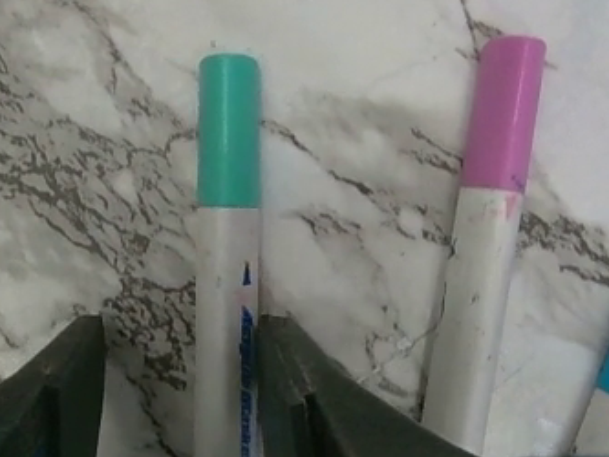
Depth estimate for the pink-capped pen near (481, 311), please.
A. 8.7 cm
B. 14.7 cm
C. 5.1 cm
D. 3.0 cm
B
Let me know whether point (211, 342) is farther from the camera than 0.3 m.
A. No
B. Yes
A
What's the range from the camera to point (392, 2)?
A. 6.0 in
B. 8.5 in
A
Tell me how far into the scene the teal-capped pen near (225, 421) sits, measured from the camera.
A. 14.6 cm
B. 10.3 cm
A
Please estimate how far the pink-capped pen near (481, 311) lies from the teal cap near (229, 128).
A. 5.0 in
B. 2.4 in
B
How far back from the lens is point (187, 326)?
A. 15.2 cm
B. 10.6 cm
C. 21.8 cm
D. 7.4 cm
A
